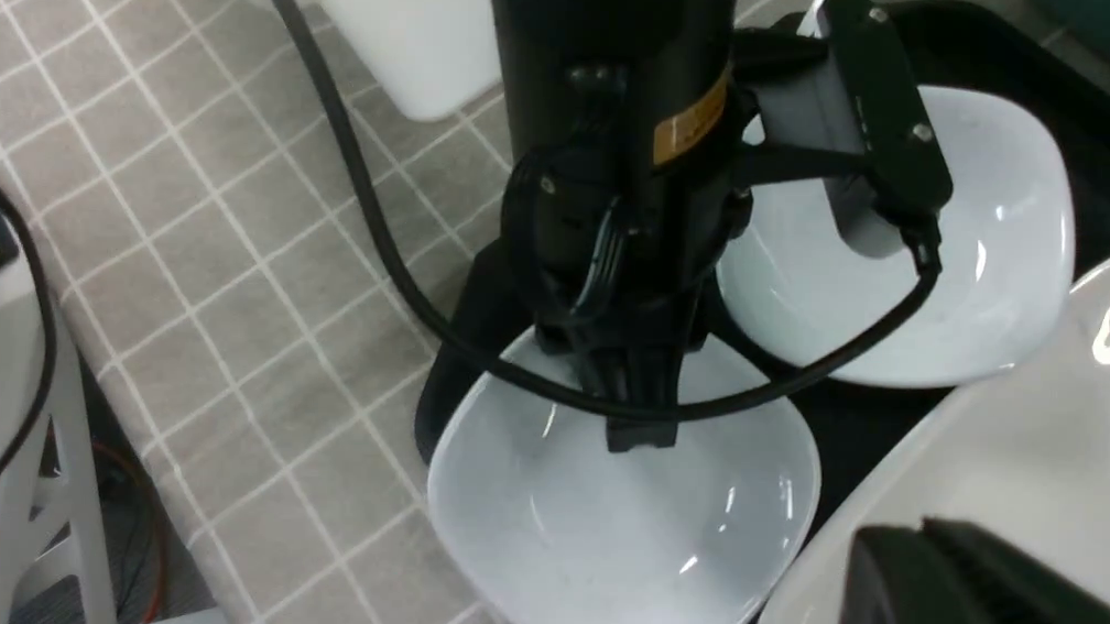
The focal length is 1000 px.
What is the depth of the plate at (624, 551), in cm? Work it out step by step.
Physical span ≈ 12.9 cm
Edge pixels: (432, 520), (796, 549)
Span in pixels = √((796 - 432)² + (549 - 520)²) = 365 px
Depth = focal length × physical span / span in pixels = 1000 × 12.9 / 365 = 35.3 cm
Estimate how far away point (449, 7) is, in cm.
41.0
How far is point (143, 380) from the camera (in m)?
0.448
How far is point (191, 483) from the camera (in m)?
0.425
